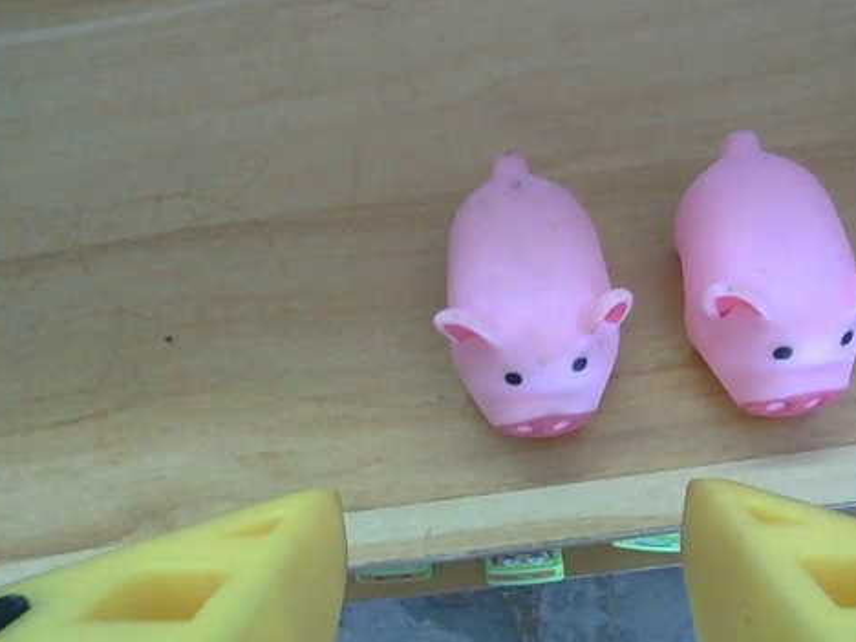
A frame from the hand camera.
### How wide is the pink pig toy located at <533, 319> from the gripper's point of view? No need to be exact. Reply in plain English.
The width across the pink pig toy located at <533, 319> works out to 3 cm.

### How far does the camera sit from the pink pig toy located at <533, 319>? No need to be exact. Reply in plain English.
Along the camera's viewing axis, the pink pig toy located at <533, 319> is 12 cm out.

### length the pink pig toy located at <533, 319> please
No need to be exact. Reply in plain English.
A ruler laid along the pink pig toy located at <533, 319> would read about 5 cm.

